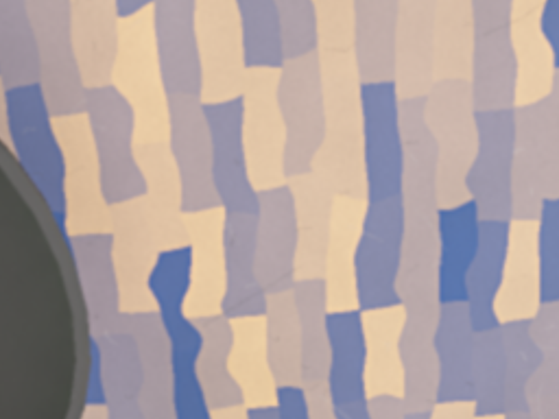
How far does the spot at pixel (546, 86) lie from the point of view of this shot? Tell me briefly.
I'd say 18 cm.
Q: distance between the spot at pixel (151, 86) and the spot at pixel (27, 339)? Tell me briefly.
Around 6 cm.
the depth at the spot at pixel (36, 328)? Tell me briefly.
Somewhere near 18 cm.
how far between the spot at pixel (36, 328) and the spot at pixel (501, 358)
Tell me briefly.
I'd say 11 cm.
